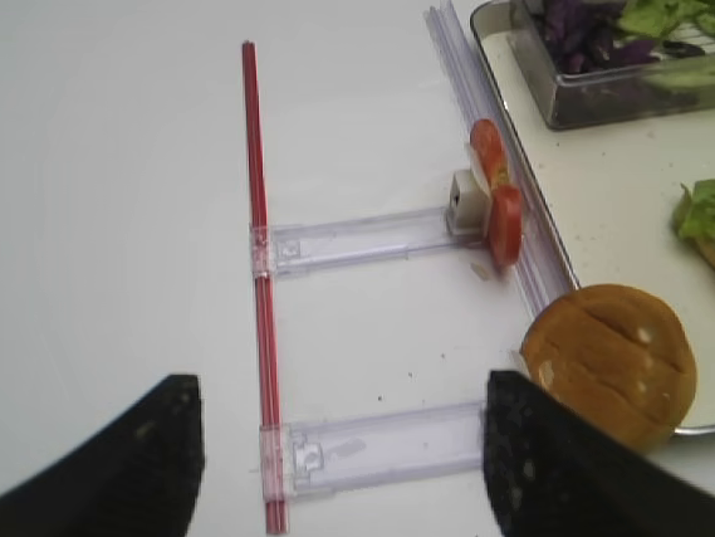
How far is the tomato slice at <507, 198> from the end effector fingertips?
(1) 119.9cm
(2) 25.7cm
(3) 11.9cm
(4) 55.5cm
(2)
